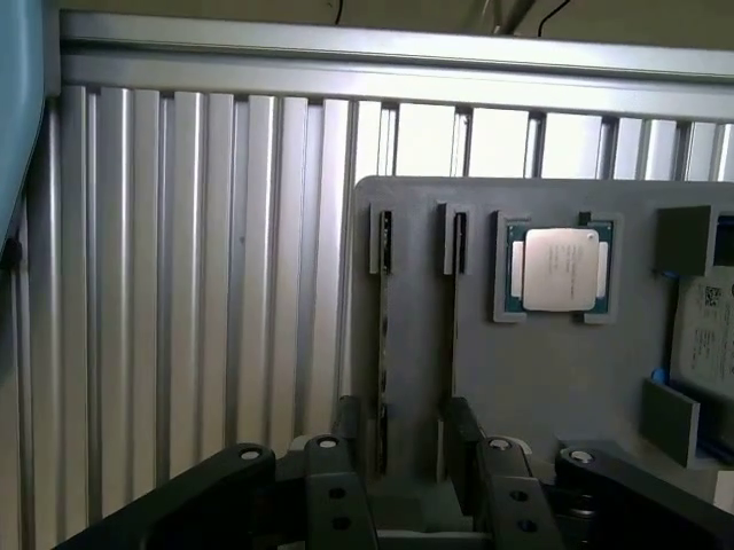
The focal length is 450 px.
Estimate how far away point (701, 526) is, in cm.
7.5
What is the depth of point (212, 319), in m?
0.254
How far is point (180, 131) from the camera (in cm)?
24.4
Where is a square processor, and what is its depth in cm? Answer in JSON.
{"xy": [559, 264], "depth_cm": 22.6}
